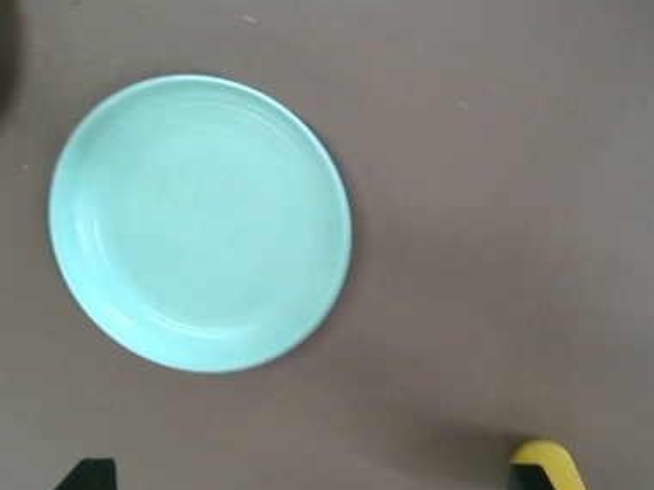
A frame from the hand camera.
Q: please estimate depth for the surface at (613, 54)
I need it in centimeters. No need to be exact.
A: About 41cm.
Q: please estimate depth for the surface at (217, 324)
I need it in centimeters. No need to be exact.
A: About 47cm.
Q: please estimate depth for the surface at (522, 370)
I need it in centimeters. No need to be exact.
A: About 47cm.
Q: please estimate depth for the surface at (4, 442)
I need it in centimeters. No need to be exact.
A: About 52cm.
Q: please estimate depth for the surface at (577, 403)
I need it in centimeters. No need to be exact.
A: About 47cm.
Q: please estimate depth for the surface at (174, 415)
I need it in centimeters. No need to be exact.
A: About 50cm.
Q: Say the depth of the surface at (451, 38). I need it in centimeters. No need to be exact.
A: About 42cm.
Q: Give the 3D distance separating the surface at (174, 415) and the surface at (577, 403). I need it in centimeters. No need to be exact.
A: About 29cm.
